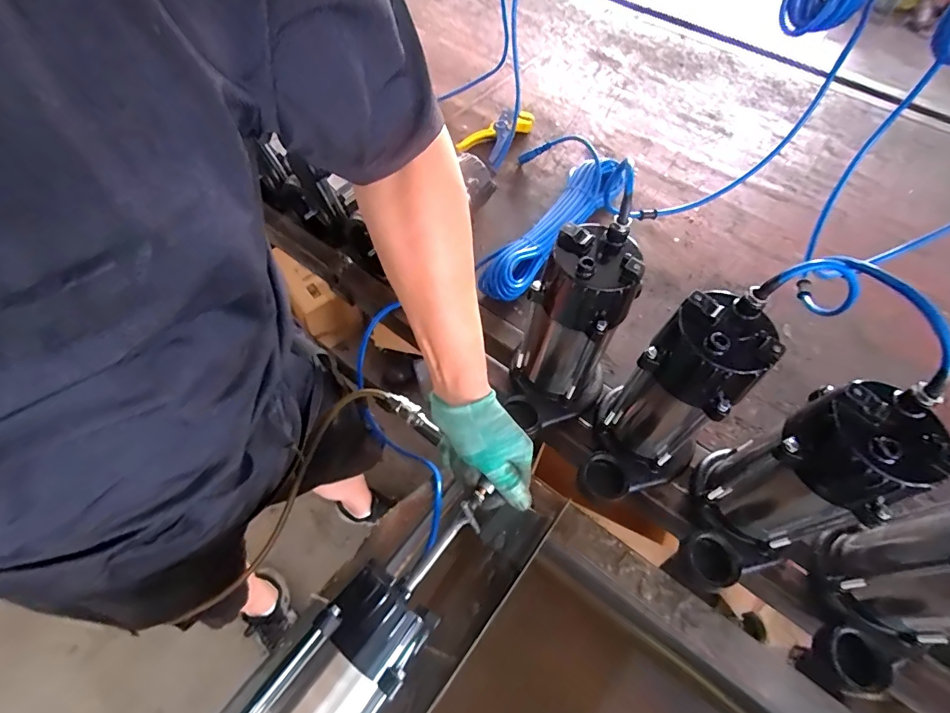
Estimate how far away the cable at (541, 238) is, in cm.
74.7
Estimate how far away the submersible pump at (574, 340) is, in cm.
52.0
